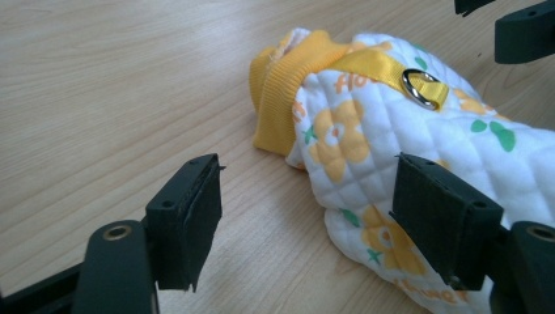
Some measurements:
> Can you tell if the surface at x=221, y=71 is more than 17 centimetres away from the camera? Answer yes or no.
yes
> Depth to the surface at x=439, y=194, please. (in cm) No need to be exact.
7 centimetres
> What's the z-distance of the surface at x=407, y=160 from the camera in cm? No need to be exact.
8 centimetres
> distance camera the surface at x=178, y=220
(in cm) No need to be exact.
7 centimetres
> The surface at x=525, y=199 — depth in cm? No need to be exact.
9 centimetres
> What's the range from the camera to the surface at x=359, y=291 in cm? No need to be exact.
14 centimetres
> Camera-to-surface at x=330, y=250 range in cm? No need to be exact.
15 centimetres
